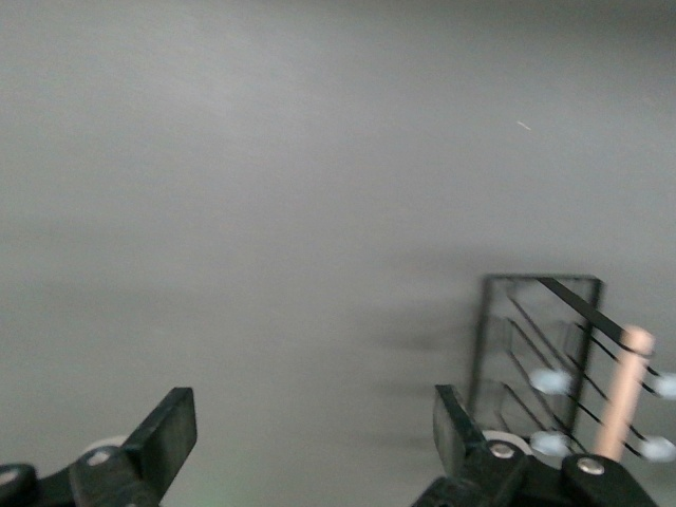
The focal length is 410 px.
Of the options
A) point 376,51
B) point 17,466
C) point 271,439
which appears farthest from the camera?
point 271,439

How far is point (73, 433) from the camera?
0.57 meters

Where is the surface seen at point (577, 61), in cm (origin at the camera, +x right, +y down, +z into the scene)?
(24.5, -20.4, 42.2)

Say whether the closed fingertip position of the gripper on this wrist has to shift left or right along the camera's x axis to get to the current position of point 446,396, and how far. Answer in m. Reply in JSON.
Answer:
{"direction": "right", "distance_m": 0.046}

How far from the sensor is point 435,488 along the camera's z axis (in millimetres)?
84

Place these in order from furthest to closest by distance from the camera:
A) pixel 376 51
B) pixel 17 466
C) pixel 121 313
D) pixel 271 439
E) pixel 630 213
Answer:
1. pixel 271 439
2. pixel 121 313
3. pixel 630 213
4. pixel 376 51
5. pixel 17 466

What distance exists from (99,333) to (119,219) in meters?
0.16

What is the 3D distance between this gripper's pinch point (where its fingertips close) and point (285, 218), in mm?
338

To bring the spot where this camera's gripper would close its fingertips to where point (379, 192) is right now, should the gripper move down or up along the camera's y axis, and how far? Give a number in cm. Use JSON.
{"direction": "up", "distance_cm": 13.7}

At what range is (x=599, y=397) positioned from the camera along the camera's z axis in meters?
0.52

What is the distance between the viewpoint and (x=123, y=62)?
0.44 meters

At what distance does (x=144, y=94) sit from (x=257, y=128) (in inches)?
5.15

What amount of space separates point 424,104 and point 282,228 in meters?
0.21

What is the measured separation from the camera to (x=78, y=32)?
0.44m

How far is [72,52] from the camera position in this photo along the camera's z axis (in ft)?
1.46

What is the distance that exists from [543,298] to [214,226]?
403mm

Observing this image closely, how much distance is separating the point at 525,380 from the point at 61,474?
523 mm

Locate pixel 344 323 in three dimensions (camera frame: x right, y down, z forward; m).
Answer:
(0.004, 0.082, 0.510)

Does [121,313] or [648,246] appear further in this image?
[121,313]

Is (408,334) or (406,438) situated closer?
(408,334)

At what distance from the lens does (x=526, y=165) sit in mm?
451

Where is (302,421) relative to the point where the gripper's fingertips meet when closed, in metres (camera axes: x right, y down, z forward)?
(-0.042, 0.158, 0.384)

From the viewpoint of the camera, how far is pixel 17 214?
495mm

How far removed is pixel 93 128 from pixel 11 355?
1.091 feet

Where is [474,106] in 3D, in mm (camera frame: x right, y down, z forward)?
(143, -163, 438)

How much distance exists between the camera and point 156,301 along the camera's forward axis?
0.52m

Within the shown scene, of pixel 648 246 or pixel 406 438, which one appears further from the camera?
pixel 406 438
